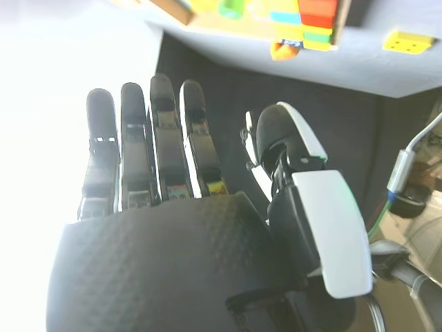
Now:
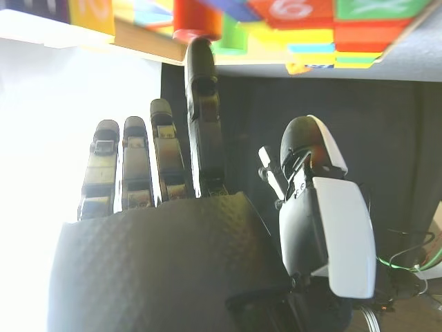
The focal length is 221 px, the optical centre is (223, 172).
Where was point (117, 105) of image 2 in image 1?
[116, 61]
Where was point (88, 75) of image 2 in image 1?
[95, 27]
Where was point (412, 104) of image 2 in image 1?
[372, 117]
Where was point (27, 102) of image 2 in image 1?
[35, 36]
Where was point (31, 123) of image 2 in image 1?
[35, 56]
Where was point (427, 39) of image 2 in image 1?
[374, 42]
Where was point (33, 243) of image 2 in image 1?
[14, 172]
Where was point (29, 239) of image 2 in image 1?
[11, 167]
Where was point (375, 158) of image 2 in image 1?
[336, 159]
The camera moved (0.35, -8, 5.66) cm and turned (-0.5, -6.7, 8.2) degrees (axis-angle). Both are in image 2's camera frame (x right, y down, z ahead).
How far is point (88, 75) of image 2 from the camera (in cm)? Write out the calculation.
In image 1: (95, 27)
Lens distortion: too large to triangulate
Depth: about 38.8 cm
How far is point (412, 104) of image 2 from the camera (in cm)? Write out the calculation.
In image 1: (372, 117)
Lens distortion: too large to triangulate
Depth: about 69.3 cm
